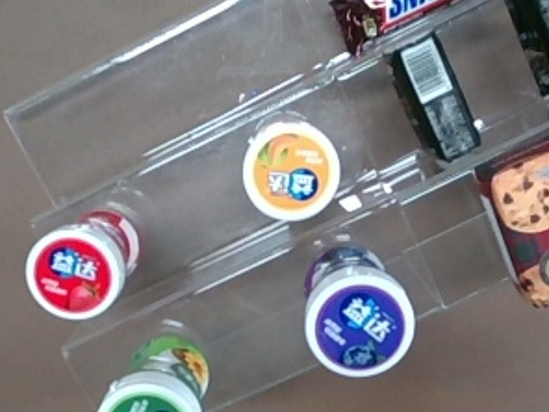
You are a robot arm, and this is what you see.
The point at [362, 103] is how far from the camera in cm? Approximately 56.9 cm.
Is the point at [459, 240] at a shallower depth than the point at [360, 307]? No.
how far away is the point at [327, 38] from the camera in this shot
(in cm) Its depth is about 55.5 cm.
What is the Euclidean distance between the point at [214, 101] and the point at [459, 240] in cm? approx 21.0 cm
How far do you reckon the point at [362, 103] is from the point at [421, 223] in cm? About 10.2 cm, straight-line.
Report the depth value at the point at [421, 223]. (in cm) Roughly 56.1 cm.
